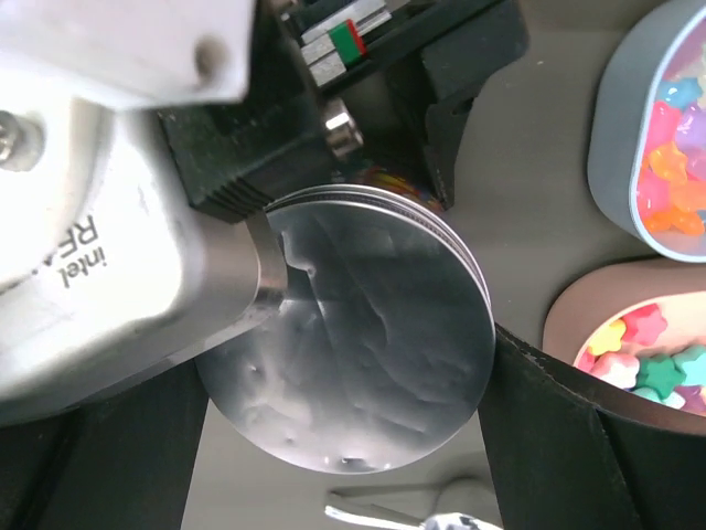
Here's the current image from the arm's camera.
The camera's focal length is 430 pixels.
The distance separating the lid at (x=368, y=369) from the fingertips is 0.047 metres.
